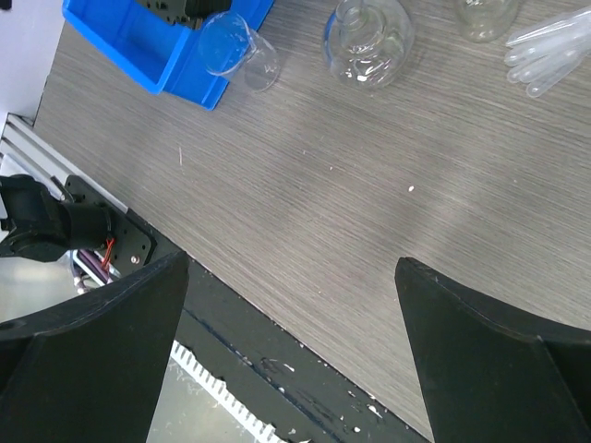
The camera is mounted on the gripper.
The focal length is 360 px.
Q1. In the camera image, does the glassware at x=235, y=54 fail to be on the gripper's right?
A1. yes

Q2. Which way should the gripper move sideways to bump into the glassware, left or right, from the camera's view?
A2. left

